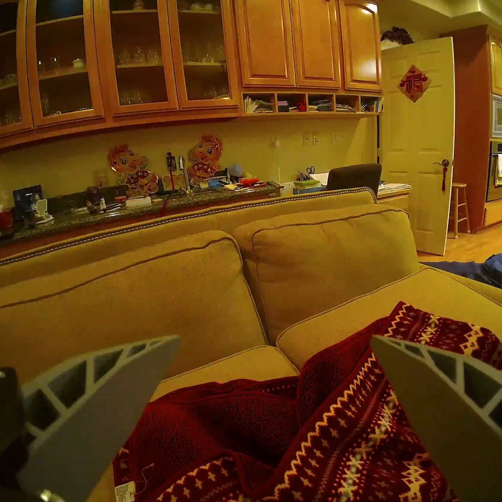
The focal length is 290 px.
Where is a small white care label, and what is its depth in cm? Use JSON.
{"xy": [124, 491], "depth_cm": 31.6}
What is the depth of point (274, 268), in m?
0.772
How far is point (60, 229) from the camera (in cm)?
127.6
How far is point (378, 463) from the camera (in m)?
0.318
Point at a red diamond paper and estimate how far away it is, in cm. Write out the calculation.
Position in the image: (415, 81)
Edge pixels: (405, 94), (423, 71)
Apparent size = √((423 − 405)² + (94 − 71)²) = 29 px
Physical size ≈ 25.9 cm
Distance from the camera = focal length × physical size ÷ apparent size = 290 × 25.9 ÷ 29 = 259.0 cm
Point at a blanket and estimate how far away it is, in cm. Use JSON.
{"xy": [310, 463], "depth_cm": 29.8}
